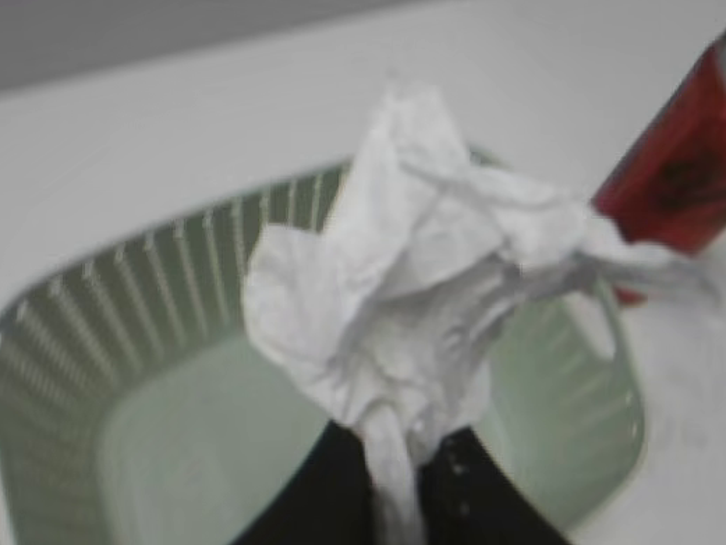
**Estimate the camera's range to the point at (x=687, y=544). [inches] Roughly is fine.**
Approximately 12 in.

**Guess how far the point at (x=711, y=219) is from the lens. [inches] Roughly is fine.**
Approximately 12 in.

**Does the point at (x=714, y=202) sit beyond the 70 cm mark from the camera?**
No.

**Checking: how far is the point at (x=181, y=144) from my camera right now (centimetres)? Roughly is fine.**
Approximately 37 cm.

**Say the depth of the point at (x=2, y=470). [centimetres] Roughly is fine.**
Approximately 20 cm.

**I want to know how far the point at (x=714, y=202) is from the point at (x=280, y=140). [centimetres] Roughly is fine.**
Approximately 22 cm.

